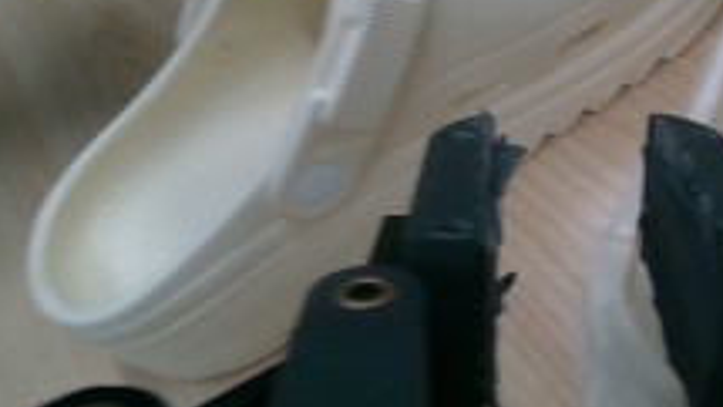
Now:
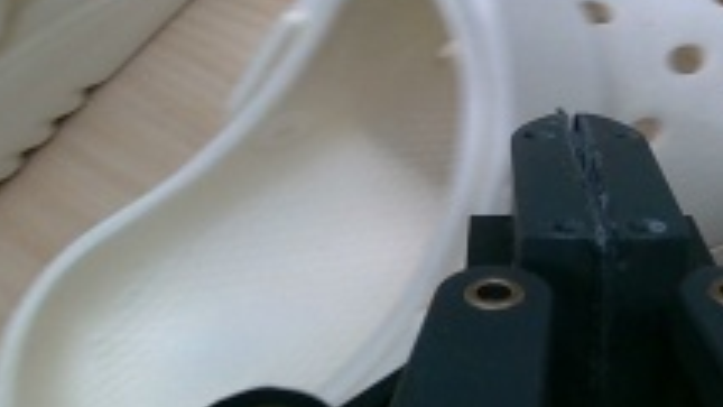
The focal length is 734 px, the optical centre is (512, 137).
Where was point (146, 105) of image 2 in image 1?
hidden
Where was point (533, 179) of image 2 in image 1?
on the gripper
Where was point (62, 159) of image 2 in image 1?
hidden
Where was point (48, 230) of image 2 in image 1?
hidden
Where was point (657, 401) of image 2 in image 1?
on the gripper
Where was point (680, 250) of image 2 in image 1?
on the gripper
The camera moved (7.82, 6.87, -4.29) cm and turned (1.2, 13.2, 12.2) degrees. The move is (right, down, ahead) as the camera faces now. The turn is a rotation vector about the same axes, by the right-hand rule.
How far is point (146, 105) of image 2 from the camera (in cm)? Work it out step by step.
Same point in image 1: hidden, so can't triangulate
Estimated depth ≈ 26.6 cm
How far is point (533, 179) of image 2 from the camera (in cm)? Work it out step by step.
Same point in image 1: it moves with the camera, so can't triangulate
Estimated depth ≈ 8.9 cm
